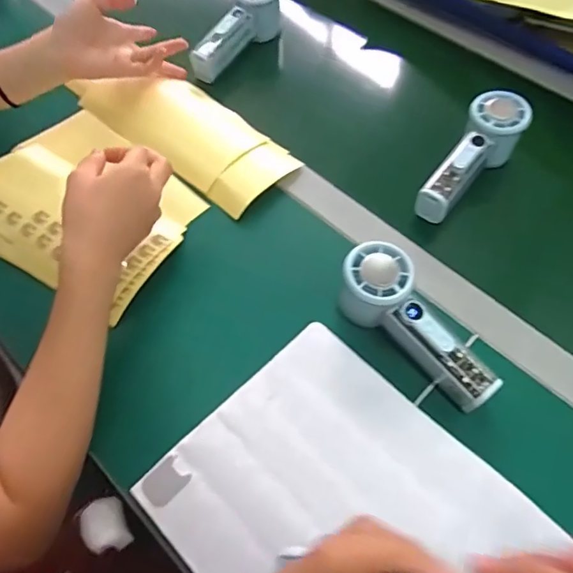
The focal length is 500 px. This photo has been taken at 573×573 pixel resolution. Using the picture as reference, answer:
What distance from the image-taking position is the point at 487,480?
357 mm

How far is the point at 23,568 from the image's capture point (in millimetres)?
343

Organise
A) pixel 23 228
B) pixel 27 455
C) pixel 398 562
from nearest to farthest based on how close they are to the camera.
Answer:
pixel 398 562 < pixel 27 455 < pixel 23 228

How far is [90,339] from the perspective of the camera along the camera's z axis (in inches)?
15.07

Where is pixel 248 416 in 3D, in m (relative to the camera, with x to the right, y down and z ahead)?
(-0.030, 0.102, 0.392)

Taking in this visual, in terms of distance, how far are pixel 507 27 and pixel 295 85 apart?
0.288 m

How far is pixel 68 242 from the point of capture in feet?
1.232

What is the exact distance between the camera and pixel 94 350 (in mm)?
386

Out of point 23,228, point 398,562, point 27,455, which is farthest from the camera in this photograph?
point 23,228

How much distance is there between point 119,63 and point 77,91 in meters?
0.085

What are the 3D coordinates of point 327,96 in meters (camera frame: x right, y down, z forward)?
(0.061, -0.282, 0.740)

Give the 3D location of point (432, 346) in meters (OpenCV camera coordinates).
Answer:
(0.116, 0.047, 0.396)

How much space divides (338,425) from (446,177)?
0.269 metres

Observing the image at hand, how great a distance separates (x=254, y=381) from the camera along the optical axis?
0.406m

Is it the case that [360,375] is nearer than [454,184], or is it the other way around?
[360,375]

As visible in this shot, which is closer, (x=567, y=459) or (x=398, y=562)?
(x=398, y=562)

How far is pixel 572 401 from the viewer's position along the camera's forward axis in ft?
1.388

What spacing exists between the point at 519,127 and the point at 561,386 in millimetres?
255

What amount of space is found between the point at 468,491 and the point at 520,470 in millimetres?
107

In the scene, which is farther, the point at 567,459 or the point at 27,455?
the point at 567,459

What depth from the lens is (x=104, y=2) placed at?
534 mm

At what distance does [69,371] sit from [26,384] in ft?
0.098

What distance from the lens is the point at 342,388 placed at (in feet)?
1.305
